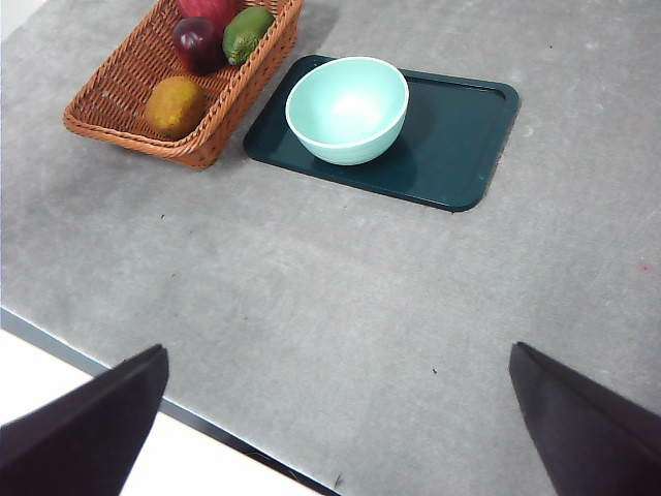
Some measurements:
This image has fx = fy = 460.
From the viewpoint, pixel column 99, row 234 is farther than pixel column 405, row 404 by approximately 142 mm.
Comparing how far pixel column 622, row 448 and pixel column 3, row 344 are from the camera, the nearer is pixel column 622, row 448.
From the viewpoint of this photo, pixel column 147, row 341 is 423 mm away.
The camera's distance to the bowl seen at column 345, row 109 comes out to 496 mm.
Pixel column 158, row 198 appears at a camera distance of 508 mm.
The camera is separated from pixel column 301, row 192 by 477 mm.
